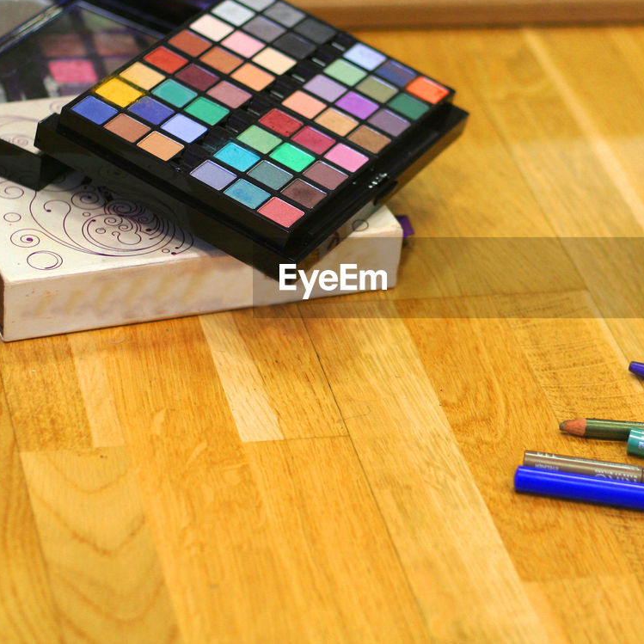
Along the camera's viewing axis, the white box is eighty-seven centimetres out.
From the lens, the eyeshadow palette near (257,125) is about ninety centimetres away.
